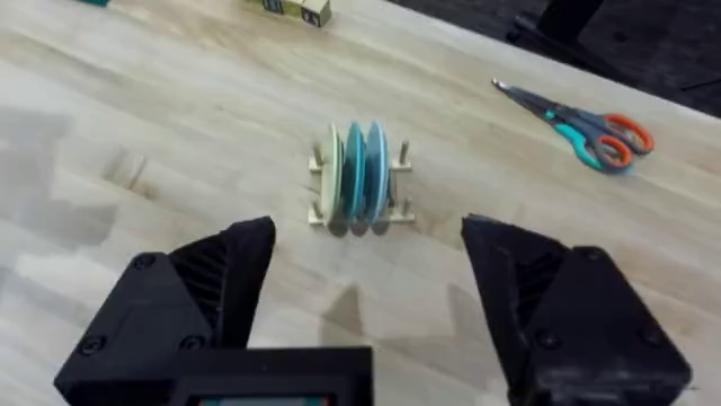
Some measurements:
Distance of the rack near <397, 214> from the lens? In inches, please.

19.2 in

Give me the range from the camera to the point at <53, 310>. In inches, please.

18.1 in

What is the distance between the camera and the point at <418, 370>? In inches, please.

17.7 in

